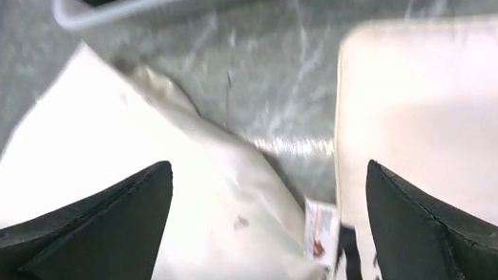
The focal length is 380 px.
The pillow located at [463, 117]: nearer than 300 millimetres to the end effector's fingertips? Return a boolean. True
